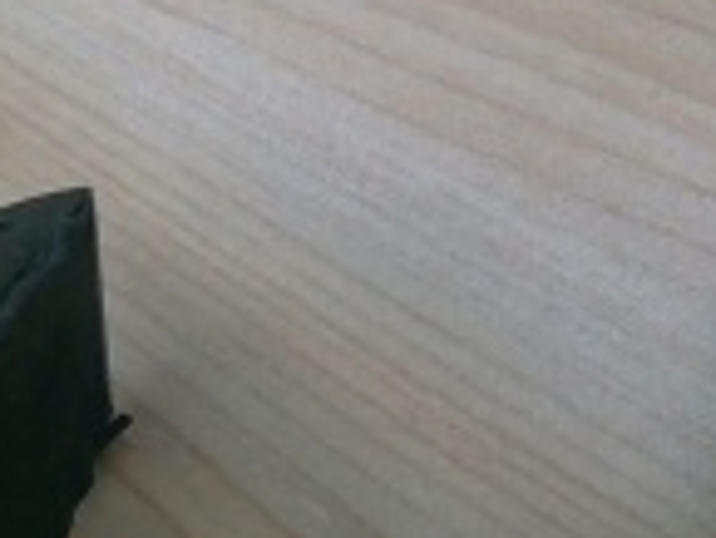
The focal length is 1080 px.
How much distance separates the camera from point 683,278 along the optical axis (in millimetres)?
112

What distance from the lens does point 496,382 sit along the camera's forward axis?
10.8 cm

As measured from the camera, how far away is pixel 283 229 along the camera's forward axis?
4.56 inches

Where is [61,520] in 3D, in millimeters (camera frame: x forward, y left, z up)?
(82, 22, -18)

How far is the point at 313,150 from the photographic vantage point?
4.72 inches

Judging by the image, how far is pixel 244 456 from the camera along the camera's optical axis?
0.106m

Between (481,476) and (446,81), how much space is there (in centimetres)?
4.6

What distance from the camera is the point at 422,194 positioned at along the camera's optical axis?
0.384ft

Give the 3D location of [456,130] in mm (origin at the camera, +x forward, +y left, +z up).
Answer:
(120, -11, 16)

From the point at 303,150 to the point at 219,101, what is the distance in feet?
0.039

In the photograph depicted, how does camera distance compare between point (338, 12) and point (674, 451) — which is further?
point (338, 12)

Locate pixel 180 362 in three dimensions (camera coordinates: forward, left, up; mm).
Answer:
(110, 18, -9)

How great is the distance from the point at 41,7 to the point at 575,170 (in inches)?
2.64

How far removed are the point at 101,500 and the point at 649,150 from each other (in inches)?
2.68

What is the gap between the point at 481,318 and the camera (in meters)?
0.111

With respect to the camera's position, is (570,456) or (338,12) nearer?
(570,456)

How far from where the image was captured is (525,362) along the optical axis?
0.109 meters

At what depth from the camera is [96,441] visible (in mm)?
102

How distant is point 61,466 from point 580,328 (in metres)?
0.054
